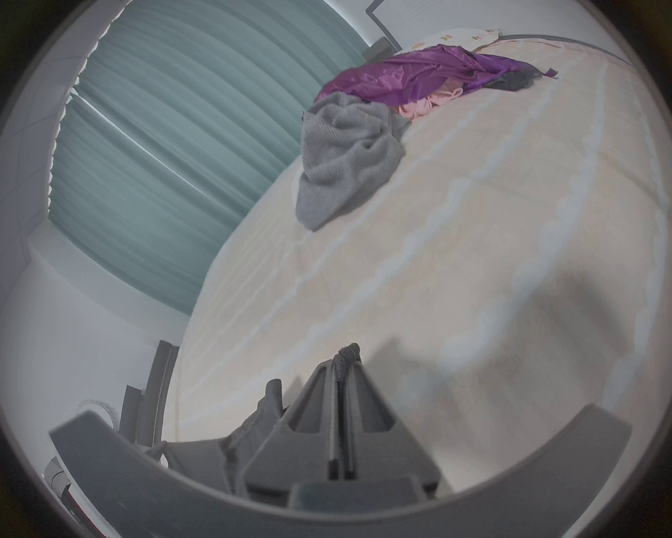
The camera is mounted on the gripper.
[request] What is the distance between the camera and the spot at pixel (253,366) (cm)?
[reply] 19.8 centimetres
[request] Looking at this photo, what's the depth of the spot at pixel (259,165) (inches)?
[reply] 47.8 inches
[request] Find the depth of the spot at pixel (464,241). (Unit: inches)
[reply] 4.2 inches
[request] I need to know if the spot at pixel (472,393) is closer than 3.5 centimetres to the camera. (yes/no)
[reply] no
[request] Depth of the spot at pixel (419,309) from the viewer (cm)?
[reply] 10.8 centimetres
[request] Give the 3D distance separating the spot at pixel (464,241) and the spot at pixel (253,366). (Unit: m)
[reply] 0.254 metres
